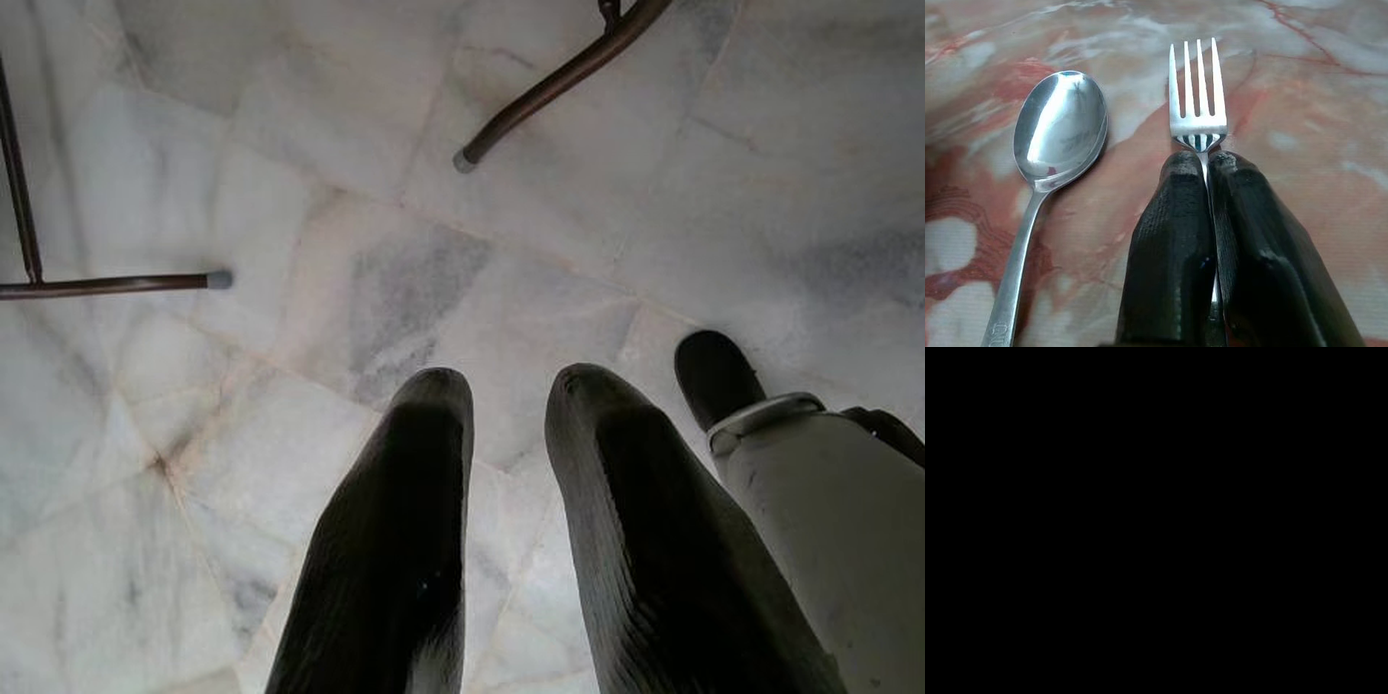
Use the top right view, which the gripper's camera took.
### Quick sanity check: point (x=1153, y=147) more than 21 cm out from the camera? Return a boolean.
false

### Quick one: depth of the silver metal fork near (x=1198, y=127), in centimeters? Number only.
13.4

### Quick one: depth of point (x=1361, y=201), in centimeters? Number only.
10.4

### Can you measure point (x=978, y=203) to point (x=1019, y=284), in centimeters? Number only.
4.4

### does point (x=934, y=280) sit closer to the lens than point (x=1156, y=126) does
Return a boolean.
true

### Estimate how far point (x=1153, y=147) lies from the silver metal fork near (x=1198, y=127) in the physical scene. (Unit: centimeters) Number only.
2.4

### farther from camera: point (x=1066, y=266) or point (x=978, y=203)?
point (x=978, y=203)

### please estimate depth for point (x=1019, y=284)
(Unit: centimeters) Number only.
8.9

